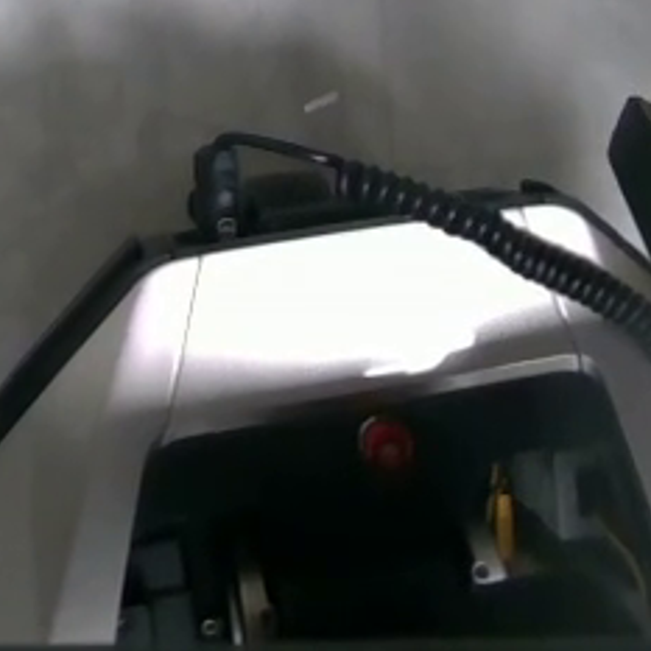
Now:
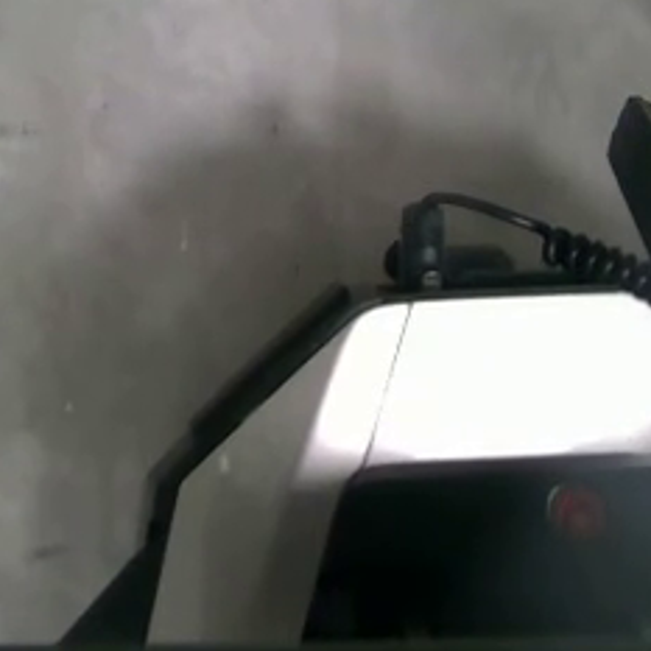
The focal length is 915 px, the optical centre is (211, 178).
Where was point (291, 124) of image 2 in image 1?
hidden
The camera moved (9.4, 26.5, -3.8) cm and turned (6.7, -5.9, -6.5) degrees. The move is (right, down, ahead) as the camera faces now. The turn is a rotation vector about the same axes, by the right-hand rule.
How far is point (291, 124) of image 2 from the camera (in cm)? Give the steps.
Match in image 1: hidden, so can't triangulate
Depth ≈ 71.5 cm
